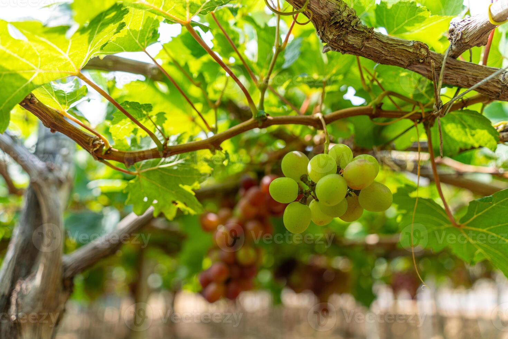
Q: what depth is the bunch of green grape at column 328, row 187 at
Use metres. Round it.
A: About 0.32 metres
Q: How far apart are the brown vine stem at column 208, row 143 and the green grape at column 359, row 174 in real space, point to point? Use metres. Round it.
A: About 0.13 metres
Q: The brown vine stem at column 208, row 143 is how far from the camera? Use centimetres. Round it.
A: About 40 centimetres
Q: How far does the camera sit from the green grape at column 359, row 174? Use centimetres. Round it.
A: About 33 centimetres
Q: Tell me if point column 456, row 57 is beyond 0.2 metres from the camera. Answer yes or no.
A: Yes
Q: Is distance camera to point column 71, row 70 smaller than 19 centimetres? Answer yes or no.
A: No
